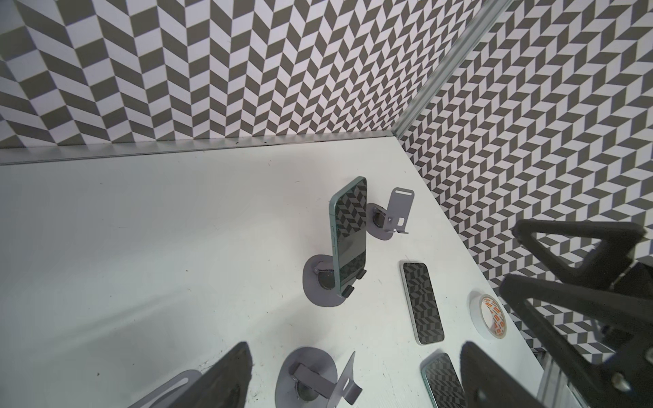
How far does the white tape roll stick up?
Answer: ~24 millimetres
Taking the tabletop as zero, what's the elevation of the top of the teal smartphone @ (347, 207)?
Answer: ~169 millimetres
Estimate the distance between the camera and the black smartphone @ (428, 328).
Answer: ~431 millimetres
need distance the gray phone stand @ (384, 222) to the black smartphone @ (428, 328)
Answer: ~201 millimetres
